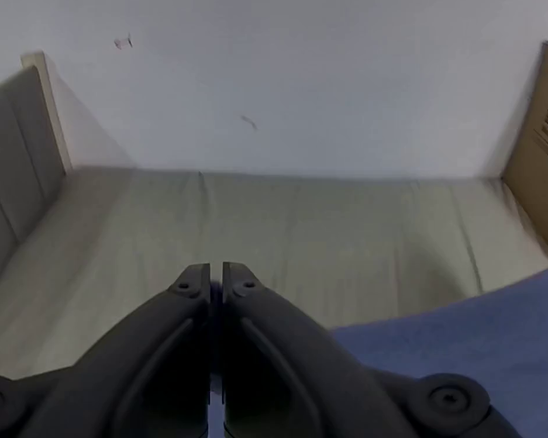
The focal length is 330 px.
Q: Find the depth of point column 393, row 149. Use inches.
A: 37.4 in
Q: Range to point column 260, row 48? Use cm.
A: 72.6 cm
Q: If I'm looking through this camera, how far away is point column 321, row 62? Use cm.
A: 75.9 cm
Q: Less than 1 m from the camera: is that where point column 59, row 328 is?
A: yep
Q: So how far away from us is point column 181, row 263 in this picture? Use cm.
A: 71.6 cm
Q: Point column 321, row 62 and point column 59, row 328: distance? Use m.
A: 0.841 m
